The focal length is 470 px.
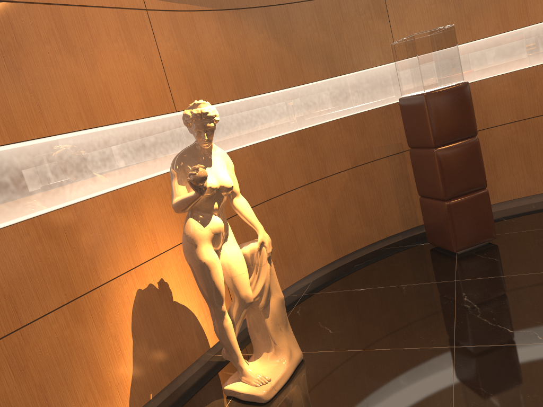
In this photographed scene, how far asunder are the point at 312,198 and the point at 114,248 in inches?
84.7

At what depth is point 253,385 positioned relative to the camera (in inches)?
114

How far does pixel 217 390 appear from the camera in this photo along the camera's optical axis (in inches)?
123

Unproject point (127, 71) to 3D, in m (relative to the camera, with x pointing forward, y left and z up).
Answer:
(3.17, 0.97, 0.89)

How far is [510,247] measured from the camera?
4.16m

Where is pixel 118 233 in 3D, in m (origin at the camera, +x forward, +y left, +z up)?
(2.97, 0.96, -0.19)

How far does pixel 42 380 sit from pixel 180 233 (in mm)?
1294

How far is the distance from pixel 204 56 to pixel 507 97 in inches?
127

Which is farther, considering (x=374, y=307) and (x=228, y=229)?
(x=374, y=307)

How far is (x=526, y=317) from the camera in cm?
302

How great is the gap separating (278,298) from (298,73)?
7.56 feet

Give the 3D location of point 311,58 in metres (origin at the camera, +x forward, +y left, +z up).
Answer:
(4.50, -0.38, 1.39)

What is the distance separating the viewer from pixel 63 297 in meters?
2.62

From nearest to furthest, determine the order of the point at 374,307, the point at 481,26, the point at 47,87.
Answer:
the point at 47,87, the point at 374,307, the point at 481,26

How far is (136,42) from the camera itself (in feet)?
10.7

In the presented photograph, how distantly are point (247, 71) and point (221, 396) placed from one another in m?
2.63

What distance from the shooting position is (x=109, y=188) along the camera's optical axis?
2953 mm

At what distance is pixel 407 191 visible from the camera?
5.02 m

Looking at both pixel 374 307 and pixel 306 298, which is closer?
pixel 374 307

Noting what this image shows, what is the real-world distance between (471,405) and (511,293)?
4.21ft

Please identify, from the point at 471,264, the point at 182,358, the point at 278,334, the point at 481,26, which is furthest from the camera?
the point at 481,26

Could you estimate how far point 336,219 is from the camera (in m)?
4.71

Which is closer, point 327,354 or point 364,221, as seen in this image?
point 327,354
